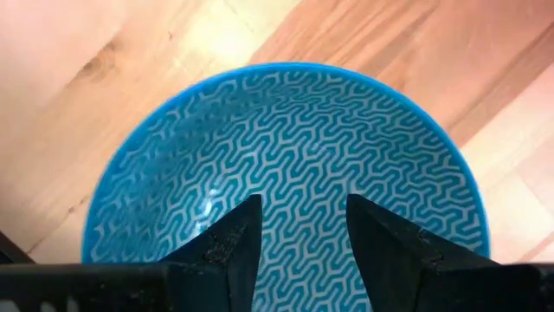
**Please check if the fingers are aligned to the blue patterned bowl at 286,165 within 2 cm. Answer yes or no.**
yes

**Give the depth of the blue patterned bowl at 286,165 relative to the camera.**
14.1 cm

